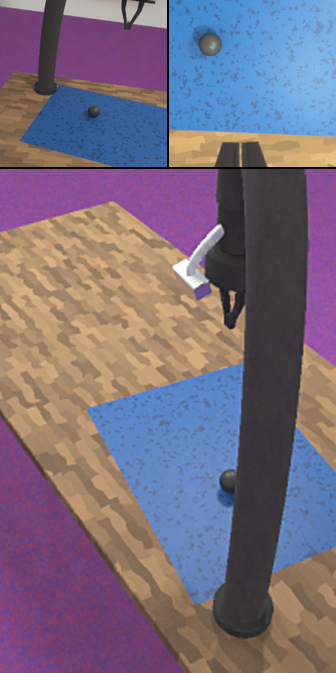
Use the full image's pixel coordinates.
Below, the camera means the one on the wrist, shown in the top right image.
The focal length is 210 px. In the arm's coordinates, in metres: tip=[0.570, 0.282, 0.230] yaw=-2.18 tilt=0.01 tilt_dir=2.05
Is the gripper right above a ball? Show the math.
Ball: pixel (210, 44)
Spot straight below the gripper: (239, 41)
Offset right in the picture ~ -0.051 m
Offset up in the picture ~ 0.003 m
Picture right, in the arm's axes = (cos(yaw), sin(yaw)) = (cos(-2.18), sin(-2.18)) = (-0.572, -0.820)
Picture up, in the arm's axes = (-sin(yaw), cos(yaw)) = (0.820, -0.572)
Move = offset right * picture right + offset up * picture up = -0.051 * (-0.572, -0.820) + 0.003 * (0.820, -0.572) = (0.032, 0.040) m
Goal = tip + move = (0.570, 0.282) + (0.032, 0.040) = (0.602, 0.322) m
Length of the move = sqrt(0.032**2 + 0.040**2) = 0.051 m
Lined up (within 0.02 m)? 0.051 >= 0.02, so no
